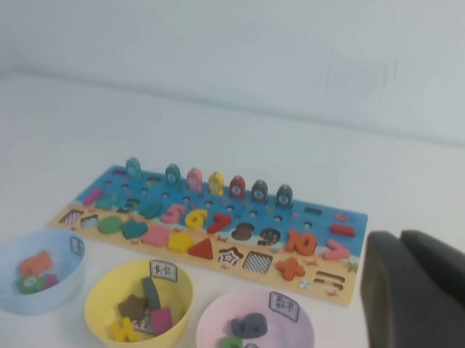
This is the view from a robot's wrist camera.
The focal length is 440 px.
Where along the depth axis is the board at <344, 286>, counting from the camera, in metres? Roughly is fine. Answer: About 0.53 m.
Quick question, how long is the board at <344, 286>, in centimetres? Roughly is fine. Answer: About 44 cm.
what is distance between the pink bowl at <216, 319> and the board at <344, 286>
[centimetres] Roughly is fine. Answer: About 16 cm.
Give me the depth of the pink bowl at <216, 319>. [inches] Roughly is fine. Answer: About 19 in.
